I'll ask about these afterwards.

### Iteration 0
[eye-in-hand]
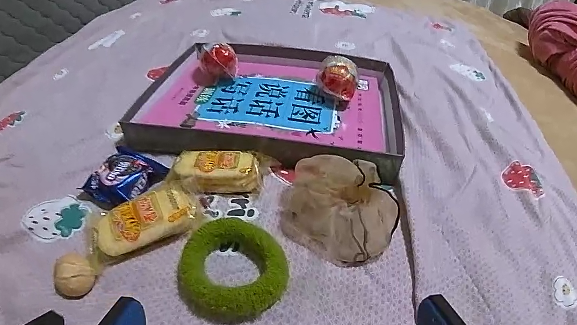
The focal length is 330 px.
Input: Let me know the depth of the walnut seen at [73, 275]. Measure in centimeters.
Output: 20.3 centimeters
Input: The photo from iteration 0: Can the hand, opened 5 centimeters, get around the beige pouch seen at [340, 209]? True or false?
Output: false

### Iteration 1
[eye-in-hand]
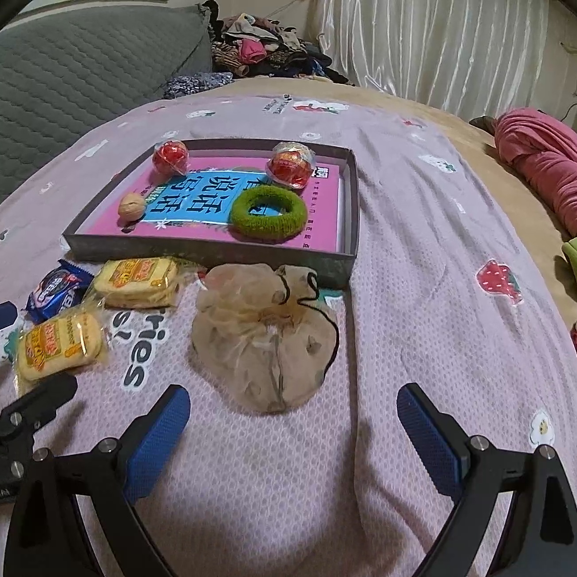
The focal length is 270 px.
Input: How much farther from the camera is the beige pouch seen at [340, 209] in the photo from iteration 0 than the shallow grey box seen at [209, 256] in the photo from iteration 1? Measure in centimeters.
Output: 3.5 centimeters
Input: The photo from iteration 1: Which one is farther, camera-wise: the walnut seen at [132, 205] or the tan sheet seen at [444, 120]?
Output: the tan sheet
